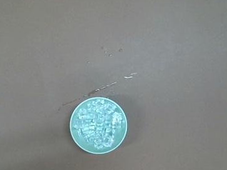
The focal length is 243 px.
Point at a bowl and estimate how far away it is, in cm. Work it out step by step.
Pixel: (97, 125)
Opposite edges: (69, 125), (127, 125)
Size in pixels = 127 - 69 = 58 px
True size ≈ 13.6 cm
Distance = focal length · true size / size in pixels = 243 · 13.6 / 58 = 57.0 cm
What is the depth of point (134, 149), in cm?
62.7
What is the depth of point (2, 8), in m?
0.594
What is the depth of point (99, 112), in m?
0.587
